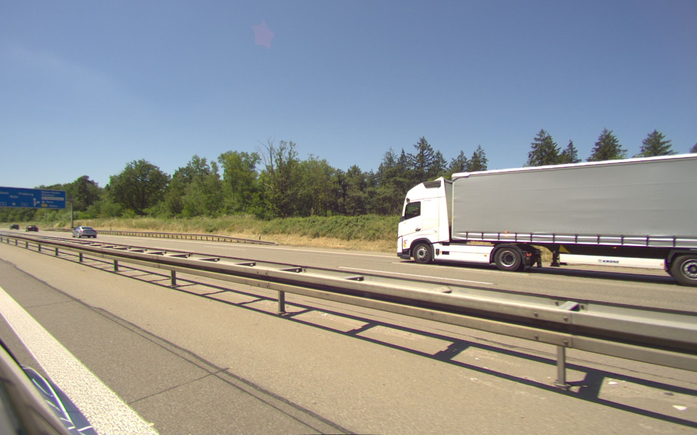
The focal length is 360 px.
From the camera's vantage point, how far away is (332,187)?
70365 mm

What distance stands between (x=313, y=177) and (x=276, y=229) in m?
32.6

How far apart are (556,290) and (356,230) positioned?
2292 cm

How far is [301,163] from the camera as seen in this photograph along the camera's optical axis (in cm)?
7869

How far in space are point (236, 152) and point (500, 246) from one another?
225ft

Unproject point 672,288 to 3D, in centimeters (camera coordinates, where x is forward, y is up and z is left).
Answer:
(1041, -201, -947)

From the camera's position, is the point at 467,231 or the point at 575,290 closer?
the point at 575,290

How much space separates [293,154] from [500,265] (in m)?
61.4

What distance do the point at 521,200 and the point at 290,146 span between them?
196 ft

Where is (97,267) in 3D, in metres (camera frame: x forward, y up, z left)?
(11.79, -1.63, 8.01)

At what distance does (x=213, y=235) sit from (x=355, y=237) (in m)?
23.3

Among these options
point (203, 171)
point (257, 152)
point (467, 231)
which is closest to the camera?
point (467, 231)

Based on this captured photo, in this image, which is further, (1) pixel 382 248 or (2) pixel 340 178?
(2) pixel 340 178

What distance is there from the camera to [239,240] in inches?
1509

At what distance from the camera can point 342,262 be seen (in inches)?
643

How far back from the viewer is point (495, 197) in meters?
14.7

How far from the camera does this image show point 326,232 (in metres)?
33.9

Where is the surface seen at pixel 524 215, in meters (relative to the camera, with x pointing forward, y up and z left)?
(13.95, 0.02, -6.96)

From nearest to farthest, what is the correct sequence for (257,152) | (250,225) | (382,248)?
(382,248)
(250,225)
(257,152)

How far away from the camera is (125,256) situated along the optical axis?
379 inches

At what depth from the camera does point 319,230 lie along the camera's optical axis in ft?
113

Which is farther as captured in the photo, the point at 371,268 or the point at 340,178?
the point at 340,178

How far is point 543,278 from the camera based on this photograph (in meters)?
11.7
